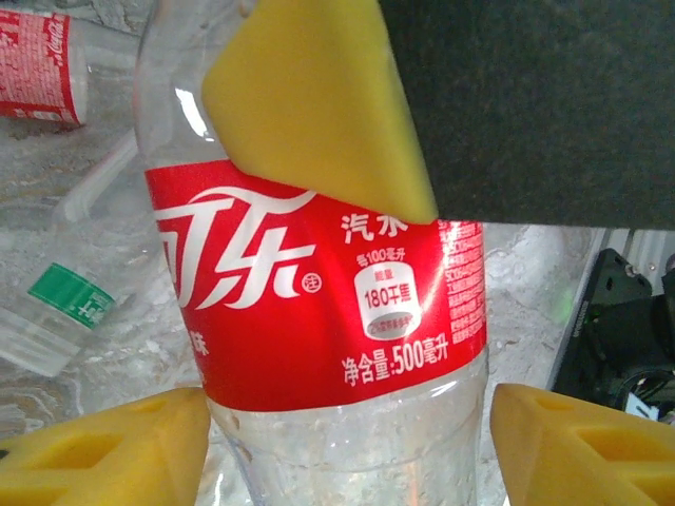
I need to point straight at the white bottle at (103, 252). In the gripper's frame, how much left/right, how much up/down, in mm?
You'd move 154 millimetres left and 39 millimetres down.
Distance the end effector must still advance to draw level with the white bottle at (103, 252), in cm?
16.3 centimetres or so.
